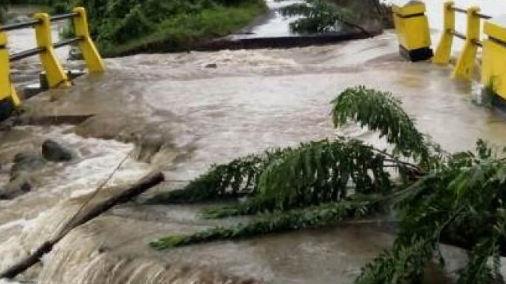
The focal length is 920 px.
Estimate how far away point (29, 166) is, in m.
9.602
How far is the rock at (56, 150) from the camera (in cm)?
967.2
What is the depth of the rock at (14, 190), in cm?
895.3
